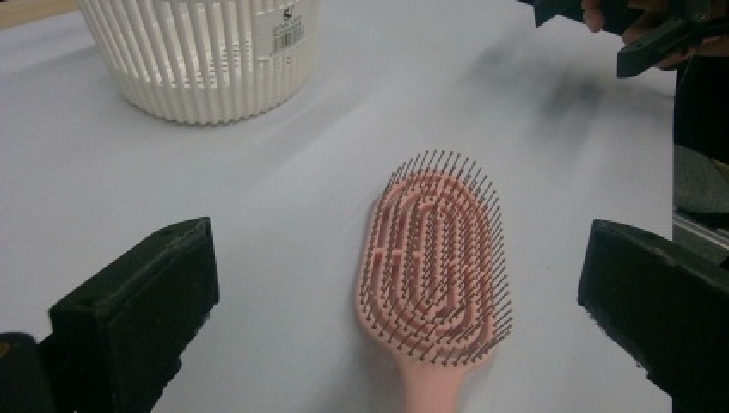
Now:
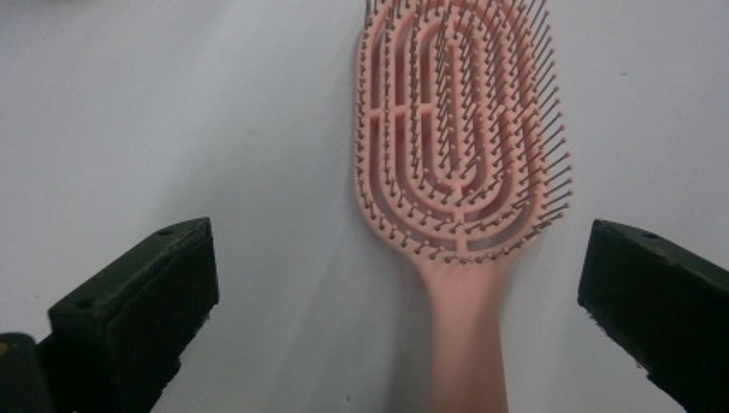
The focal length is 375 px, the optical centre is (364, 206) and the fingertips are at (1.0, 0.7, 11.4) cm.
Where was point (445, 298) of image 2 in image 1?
[416, 388]
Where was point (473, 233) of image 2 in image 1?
[442, 344]
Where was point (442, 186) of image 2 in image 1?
[421, 307]
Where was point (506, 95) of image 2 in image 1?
[470, 259]
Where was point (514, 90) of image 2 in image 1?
[476, 257]
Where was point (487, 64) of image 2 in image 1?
[460, 237]
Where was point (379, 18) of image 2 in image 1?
[393, 191]
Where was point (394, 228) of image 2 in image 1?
[383, 329]
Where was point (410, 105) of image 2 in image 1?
[405, 250]
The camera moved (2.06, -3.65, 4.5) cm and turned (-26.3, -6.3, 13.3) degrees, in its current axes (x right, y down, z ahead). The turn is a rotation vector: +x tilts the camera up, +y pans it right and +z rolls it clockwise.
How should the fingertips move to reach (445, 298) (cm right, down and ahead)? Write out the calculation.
Same point in image 1: (416, 388)
Lens distortion: small
Without the rotation = (416, 388) rotated by (26.3, 6.3, -13.3) degrees = (471, 187)
Disparity in y = 187 - 298 = -111 px
Pixels from centre = 187 - 206 = -19 px
Depth = (focal length × move down - pixels from centre × move ahead) / disparity = (375 × (-3.65) - (-19) × 4.5) / (-111) = (-1368.75 - (-85.5)) / (-111) = -1283.25 / (-111) = 11.6 cm
Right of the camera = (x - centre x) × depth / focal length = (445 - 364) × 11.6 / 375 = 2.5 cm
Down from the camera = (y - centre y) × depth / focal length = (298 - 206) × 11.6 / 375 = 2.8 cm
Offset = (right, down, depth) - fingertips = (2.5, 2.8, 11.6) - (1.0, 0.7, 11.4) = (1.5, 2.1, 0.2) cm
Between the fingers? no
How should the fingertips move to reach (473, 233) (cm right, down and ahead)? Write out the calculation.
Same point in image 1: (442, 344)
Lens distortion: small
Without the rotation = (442, 344) rotated by (26.3, 6.3, -13.3) degrees = (491, 143)
Disparity in y = 143 - 233 = -90 px
Pixels from centre = 143 - 206 = -63 px
Depth = (focal length × move down - pixels from centre × move ahead) / disparity = (375 × (-3.65) - (-63) × 4.5) / (-90) = (-1368.75 - (-283.5)) / (-90) = -1085.25 / (-90) = 12.1 cm
Right of the camera = (x - centre x) × depth / focal length = (473 - 364) × 12.1 / 375 = 3.5 cm
Down from the camera = (y - centre y) × depth / focal length = (233 - 206) × 12.1 / 375 = 0.9 cm
Offset = (right, down, depth) - fingertips = (3.5, 0.9, 12.1) - (1.0, 0.7, 11.4) = (2.5, 0.2, 0.7) cm
Between the fingers? maybe
